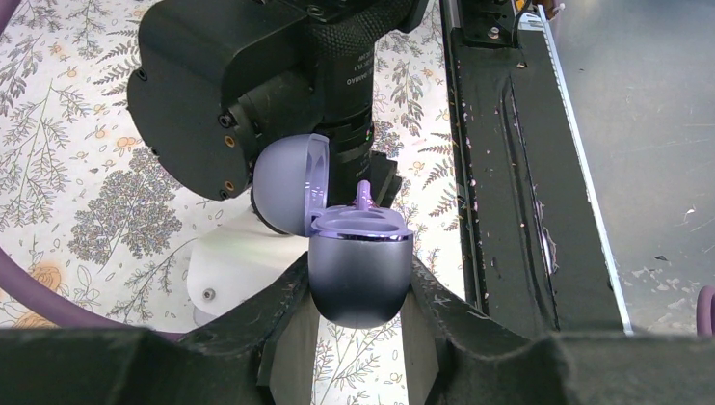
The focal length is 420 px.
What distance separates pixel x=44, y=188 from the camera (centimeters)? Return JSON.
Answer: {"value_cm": 37.1}
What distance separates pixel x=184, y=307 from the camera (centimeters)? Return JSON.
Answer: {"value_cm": 33.2}
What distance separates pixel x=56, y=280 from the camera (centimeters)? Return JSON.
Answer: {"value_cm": 33.4}
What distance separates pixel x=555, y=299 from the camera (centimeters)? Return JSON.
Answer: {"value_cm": 35.5}
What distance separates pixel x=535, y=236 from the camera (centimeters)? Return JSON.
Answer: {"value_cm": 38.5}
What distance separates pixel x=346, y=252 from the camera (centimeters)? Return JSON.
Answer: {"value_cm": 9.8}
